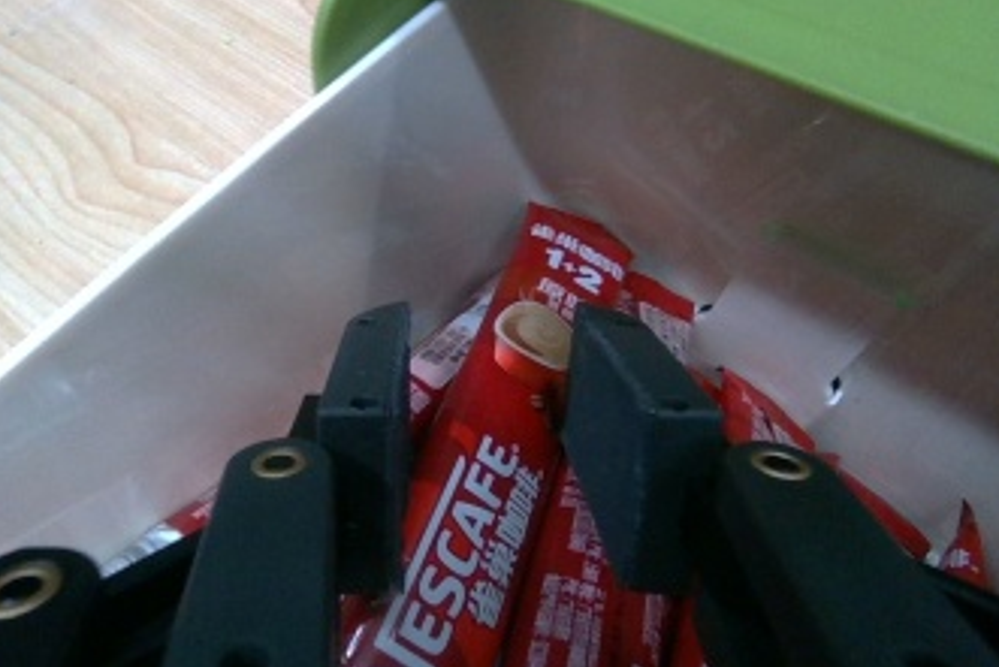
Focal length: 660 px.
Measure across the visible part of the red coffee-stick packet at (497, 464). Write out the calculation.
Physical size ≈ 1.8 cm
Endpoints: (427, 442), (550, 482)
Apparent size = √((550 - 427)² + (482 - 442)²) = 129 px
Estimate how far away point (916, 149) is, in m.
0.091
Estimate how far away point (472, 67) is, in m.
0.112
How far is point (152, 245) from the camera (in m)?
0.083
